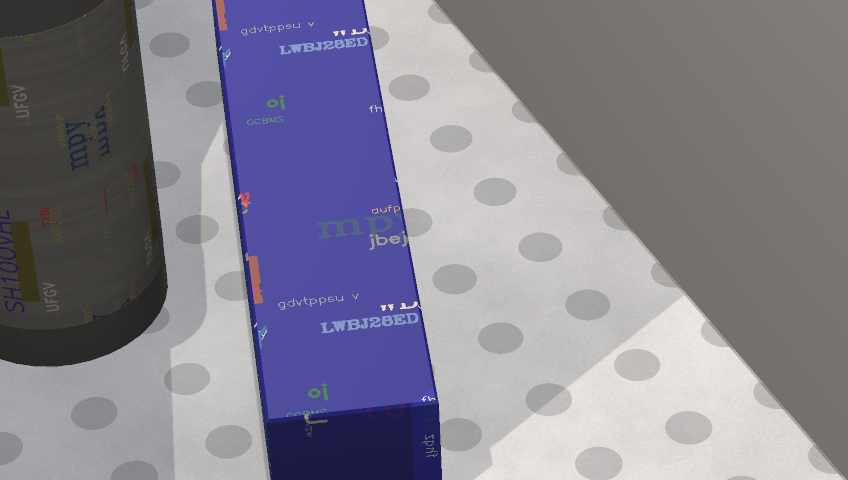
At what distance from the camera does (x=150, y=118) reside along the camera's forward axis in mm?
1006

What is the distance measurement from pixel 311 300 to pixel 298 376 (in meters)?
0.03

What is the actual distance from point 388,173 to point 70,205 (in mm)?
96

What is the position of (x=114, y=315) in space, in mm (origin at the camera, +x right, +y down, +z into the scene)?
(-90, 22, 918)

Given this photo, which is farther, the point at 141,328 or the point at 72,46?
the point at 141,328

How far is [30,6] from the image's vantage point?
83.6 cm

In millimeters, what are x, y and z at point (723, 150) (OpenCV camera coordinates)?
(140, -42, 1481)

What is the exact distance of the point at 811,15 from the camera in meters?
1.35

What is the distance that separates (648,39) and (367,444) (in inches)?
27.05

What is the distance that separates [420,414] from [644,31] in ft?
2.26

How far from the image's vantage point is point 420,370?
2.820 ft

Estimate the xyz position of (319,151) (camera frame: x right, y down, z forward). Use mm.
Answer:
(-31, -26, 930)

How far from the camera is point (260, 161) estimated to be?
92.7 centimetres

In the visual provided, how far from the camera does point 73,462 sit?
0.89 metres

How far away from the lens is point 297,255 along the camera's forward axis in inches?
35.27

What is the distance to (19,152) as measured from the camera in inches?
34.17

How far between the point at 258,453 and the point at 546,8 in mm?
755

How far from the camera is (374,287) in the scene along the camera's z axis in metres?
0.89

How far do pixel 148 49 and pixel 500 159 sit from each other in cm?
12.9

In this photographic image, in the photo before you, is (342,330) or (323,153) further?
(323,153)

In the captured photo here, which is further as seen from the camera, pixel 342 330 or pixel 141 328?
pixel 141 328
